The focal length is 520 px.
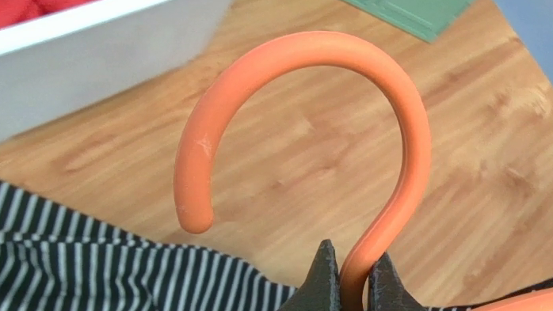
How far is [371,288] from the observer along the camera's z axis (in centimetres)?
10.7

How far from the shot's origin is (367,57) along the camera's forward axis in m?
0.111

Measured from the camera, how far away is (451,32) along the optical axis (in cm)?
61.3

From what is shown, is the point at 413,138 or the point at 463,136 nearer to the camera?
the point at 413,138

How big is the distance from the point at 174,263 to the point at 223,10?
19.5cm

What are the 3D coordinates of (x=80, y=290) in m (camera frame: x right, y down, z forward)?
(-0.134, 0.095, 0.377)

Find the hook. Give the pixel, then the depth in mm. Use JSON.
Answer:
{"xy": [398, 107], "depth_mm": 116}

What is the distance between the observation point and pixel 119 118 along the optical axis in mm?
449

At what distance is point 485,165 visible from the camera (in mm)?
554

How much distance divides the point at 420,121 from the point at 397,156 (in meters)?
0.415

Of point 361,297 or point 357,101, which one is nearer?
point 361,297

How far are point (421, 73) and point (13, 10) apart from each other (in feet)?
1.279

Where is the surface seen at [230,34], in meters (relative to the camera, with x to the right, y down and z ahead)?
(-0.041, -0.114, 0.512)

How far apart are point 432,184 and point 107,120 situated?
312mm

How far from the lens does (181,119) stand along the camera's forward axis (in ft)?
1.524

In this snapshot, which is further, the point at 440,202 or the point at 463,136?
the point at 463,136

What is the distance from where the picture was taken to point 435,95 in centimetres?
56.8

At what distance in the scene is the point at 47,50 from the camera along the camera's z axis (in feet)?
0.977
